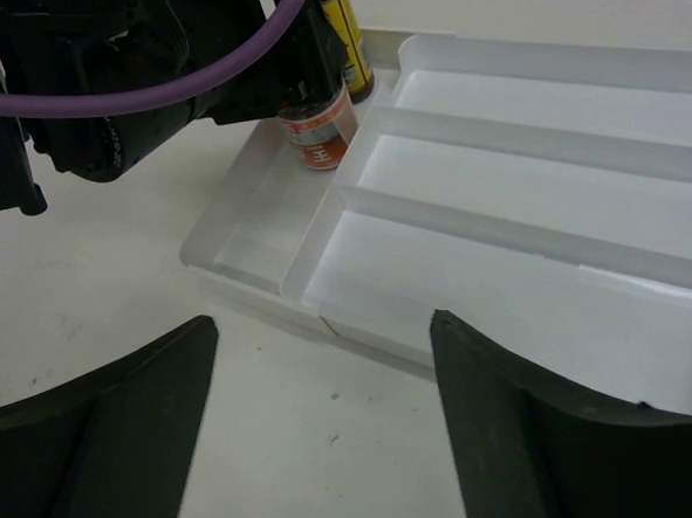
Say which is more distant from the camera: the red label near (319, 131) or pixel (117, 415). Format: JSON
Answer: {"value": "red label near (319, 131)"}
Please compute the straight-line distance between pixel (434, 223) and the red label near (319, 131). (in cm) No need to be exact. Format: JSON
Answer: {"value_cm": 11}
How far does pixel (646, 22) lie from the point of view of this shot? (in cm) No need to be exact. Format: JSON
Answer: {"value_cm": 39}
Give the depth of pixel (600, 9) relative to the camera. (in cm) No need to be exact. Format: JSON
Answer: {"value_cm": 41}
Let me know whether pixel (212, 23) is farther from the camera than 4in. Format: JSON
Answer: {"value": true}
